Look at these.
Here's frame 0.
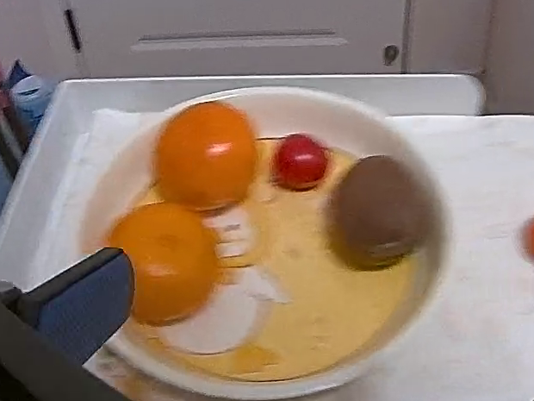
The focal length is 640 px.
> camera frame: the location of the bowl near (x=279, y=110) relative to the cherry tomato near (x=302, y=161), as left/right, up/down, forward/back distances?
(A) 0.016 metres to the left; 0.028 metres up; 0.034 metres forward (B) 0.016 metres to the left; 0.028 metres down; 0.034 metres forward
A
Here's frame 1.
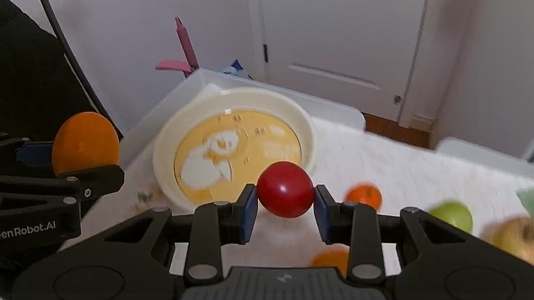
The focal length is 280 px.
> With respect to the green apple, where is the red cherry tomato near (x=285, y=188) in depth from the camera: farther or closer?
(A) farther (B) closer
B
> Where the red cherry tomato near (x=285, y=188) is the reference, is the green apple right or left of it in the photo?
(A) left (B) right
B
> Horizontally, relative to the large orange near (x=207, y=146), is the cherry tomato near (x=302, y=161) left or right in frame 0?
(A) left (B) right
B
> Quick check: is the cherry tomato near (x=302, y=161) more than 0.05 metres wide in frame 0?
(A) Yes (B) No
B
